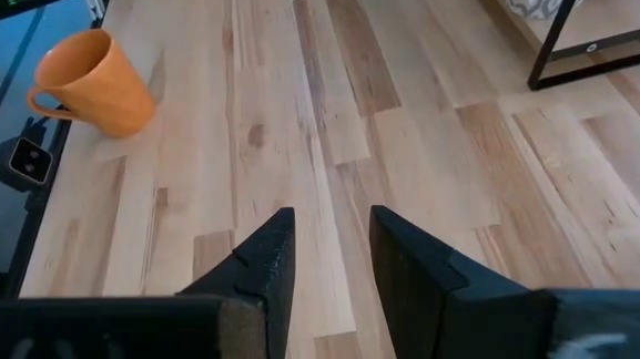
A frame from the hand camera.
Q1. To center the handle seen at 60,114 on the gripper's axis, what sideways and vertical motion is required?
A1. Left: 11.3in and down: 1.6in.

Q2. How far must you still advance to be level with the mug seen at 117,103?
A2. 11.3in.

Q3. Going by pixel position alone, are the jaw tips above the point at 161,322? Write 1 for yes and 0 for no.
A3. 1.

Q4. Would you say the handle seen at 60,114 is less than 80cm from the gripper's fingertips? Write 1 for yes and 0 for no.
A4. 1

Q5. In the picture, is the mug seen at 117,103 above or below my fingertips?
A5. Above.

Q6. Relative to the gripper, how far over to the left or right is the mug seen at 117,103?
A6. Left: 8.2in.

